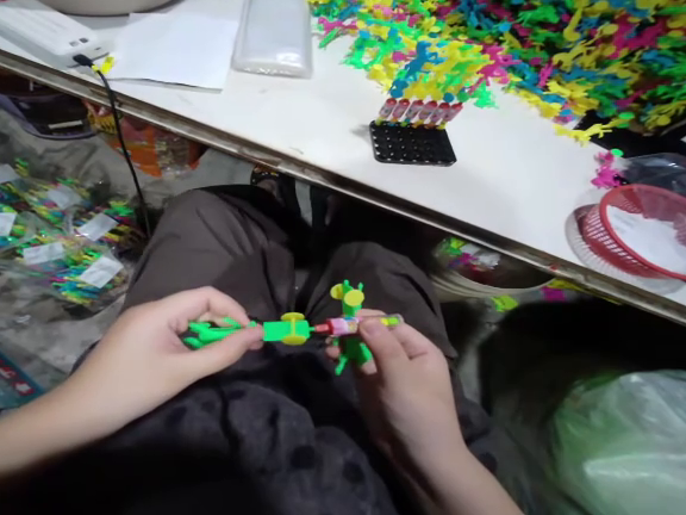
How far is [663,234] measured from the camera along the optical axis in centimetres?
47.2

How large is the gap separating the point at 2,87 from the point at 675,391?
1.439 m

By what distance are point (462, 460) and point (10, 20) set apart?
0.692m

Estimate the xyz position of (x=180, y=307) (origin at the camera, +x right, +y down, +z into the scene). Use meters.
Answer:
(-0.092, 0.037, 0.204)

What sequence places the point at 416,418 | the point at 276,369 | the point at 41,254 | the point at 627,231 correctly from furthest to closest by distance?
the point at 41,254 → the point at 627,231 → the point at 276,369 → the point at 416,418

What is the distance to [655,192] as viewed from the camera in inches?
17.83

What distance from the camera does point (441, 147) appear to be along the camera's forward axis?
45.3cm

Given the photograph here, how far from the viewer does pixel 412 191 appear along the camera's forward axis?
42.0 centimetres

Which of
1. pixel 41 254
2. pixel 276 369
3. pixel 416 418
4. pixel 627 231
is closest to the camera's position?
pixel 416 418

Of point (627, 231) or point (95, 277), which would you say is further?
point (95, 277)

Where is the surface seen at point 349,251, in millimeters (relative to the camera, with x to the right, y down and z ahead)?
(6, -12, 492)

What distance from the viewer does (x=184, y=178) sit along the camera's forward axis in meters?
0.986

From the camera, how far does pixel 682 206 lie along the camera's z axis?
1.500 feet

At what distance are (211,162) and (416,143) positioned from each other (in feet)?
2.432

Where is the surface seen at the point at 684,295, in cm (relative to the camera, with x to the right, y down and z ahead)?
(35.6, 4.8, 46.0)

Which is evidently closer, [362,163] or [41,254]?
[362,163]

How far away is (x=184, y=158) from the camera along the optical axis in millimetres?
928

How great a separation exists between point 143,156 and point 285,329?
0.897 metres

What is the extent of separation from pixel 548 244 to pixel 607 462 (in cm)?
34.8

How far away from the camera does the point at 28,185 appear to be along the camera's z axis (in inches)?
27.87

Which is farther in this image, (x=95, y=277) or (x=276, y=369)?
(x=95, y=277)

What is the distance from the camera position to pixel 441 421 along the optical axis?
0.812 ft

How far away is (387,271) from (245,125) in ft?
0.939
